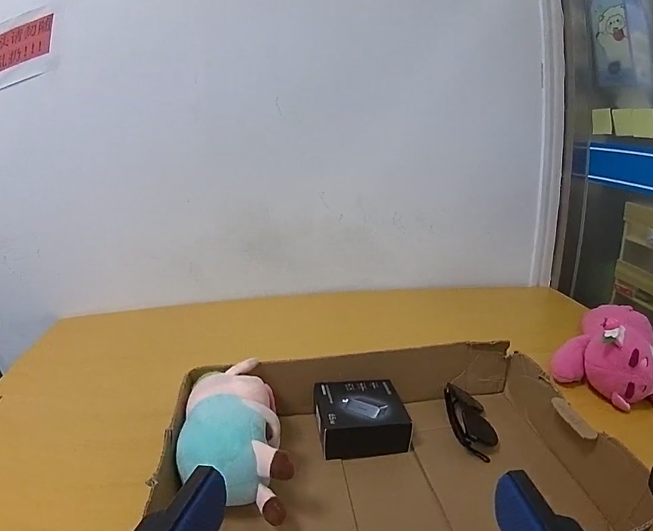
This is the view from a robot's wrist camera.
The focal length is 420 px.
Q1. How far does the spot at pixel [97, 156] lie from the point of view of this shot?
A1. The camera is 33.8 inches from the spot at pixel [97, 156].

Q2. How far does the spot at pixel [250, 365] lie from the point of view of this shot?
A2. The camera is 18.5 inches from the spot at pixel [250, 365].

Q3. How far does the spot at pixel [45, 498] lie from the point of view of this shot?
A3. The camera is 13.7 inches from the spot at pixel [45, 498].

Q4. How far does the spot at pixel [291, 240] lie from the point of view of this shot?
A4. The camera is 38.5 inches from the spot at pixel [291, 240].

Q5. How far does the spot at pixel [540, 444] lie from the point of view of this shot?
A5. The camera is 16.7 inches from the spot at pixel [540, 444].

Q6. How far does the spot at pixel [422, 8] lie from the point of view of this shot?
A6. The camera is 34.3 inches from the spot at pixel [422, 8].

